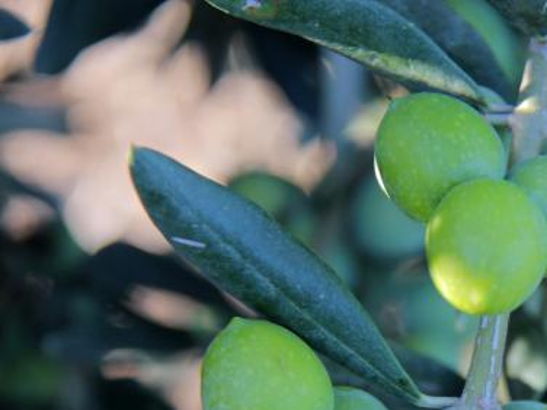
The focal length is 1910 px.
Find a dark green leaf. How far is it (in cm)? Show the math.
Pixel: (265, 268)
Edges: (134, 160), (416, 393)
Size in pixels = √((416 − 134)² + (393 − 160)²) = 366 px
Actual size ≈ 5.5 cm
Depth = focal length × actual size ÷ size in pixels = 1910 × 5.5 ÷ 366 = 28.7 cm
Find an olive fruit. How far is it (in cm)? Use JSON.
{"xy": [264, 390], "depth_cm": 27.2}
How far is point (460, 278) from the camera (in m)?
0.265
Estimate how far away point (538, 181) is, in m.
0.280
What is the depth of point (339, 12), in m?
0.289
